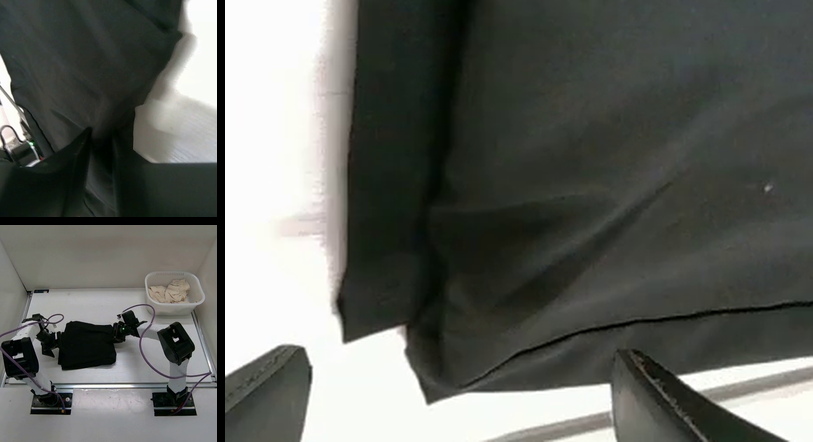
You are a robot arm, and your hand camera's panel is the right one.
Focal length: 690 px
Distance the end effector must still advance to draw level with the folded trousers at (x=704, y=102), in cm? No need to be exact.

7

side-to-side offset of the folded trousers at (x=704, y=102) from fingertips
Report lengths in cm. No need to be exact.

6 to the right

